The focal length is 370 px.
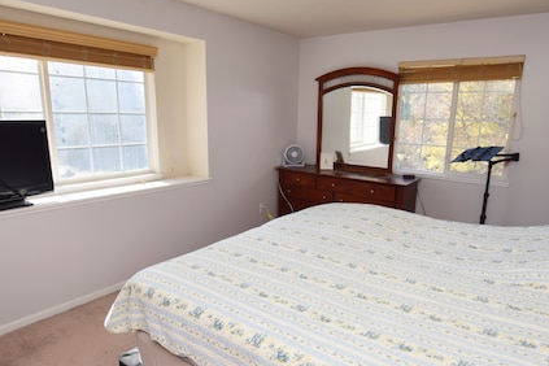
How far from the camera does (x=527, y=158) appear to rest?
320 cm

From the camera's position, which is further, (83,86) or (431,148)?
(431,148)

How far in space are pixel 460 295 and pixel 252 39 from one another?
3.22 metres

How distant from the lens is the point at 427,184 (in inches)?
147

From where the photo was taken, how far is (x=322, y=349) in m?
1.12

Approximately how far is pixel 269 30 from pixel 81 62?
6.37ft

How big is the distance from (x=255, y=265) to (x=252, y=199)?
7.99ft

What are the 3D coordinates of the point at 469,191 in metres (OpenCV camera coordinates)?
(1.91, 0.09, 3.50)

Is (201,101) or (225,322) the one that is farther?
(201,101)

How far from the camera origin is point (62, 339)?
2.42m

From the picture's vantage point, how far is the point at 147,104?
3.45 meters

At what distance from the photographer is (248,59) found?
383 cm

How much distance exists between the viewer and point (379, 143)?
3982 millimetres

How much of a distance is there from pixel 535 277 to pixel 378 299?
731mm

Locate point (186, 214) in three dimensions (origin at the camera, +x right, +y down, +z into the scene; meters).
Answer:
(-0.83, 0.31, 3.51)

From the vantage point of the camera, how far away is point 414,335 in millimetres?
1175

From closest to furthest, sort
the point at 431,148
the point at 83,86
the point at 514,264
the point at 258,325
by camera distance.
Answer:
the point at 258,325 → the point at 514,264 → the point at 83,86 → the point at 431,148

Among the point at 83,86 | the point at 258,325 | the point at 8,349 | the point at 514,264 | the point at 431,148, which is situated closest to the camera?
the point at 258,325

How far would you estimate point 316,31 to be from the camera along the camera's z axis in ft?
13.2

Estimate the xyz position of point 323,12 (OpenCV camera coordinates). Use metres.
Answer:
(0.44, -1.49, 3.24)

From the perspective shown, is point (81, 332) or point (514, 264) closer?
point (514, 264)

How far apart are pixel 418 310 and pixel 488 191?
2.49 metres

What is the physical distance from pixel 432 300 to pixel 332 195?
97.8 inches
